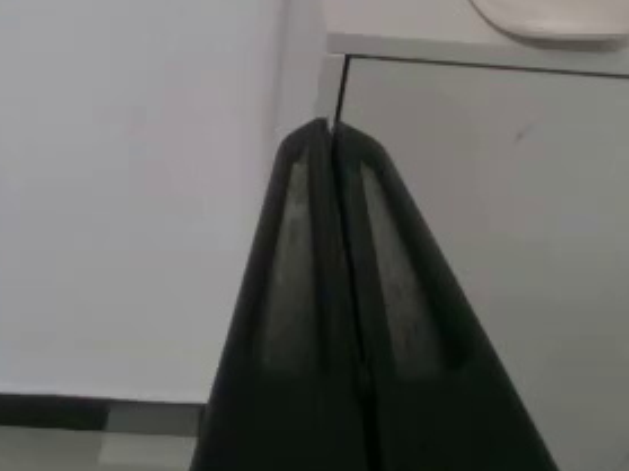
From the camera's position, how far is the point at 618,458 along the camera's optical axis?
1.581 feet

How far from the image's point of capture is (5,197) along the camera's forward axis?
622 millimetres

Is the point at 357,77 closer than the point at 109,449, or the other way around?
the point at 357,77

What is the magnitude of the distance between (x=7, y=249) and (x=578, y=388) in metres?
0.497

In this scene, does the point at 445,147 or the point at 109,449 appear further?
the point at 109,449

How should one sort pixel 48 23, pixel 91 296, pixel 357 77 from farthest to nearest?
pixel 91 296 > pixel 48 23 > pixel 357 77

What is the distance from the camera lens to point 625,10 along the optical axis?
289 mm

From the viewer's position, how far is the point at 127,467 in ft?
2.693

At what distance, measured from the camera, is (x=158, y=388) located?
811 mm

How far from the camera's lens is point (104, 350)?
2.504ft

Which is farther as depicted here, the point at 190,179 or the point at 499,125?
the point at 190,179

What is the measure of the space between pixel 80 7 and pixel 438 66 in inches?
13.18

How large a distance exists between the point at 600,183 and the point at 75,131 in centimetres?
41.5

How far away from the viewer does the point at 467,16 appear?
0.300m

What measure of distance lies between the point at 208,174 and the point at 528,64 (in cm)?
36.6

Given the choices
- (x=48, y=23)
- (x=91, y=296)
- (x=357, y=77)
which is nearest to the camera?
(x=357, y=77)

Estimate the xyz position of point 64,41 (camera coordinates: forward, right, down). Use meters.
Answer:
(0.534, -0.192, -0.148)

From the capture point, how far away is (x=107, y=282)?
2.288ft

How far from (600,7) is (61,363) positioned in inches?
25.92

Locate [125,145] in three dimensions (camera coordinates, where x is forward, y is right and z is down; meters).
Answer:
(0.594, -0.159, -0.076)

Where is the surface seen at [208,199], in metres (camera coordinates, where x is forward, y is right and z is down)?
(0.633, -0.094, -0.032)

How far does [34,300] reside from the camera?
2.324 feet

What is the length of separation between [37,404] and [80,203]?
0.294 metres
